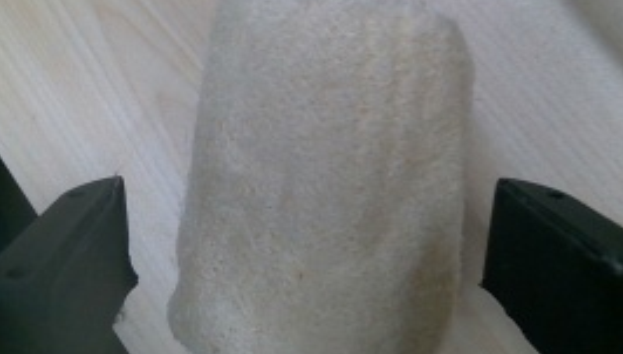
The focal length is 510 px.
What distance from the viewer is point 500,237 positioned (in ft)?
0.32

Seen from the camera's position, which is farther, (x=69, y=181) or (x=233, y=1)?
(x=69, y=181)

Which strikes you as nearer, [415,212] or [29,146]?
[415,212]

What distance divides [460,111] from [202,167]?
2.15 inches

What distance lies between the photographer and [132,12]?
0.17 metres

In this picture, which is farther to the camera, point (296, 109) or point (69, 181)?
point (69, 181)

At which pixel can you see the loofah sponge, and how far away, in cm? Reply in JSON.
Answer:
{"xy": [326, 186], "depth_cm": 9.6}

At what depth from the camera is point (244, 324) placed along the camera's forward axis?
98 millimetres

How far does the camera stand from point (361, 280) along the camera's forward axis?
0.318 ft

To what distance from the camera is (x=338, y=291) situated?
9.6cm

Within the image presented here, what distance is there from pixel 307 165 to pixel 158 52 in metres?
0.10

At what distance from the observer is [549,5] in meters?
0.14

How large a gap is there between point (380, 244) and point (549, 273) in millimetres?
28

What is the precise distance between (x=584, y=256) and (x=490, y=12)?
0.09 meters

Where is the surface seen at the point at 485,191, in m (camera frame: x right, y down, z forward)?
(0.048, 0.004, 0.145)

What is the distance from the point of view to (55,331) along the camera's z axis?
0.06m

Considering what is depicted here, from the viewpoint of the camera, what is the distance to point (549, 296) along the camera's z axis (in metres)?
0.09

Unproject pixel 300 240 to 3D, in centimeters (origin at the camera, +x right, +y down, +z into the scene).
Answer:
(-0.2, 1.2, 9.7)
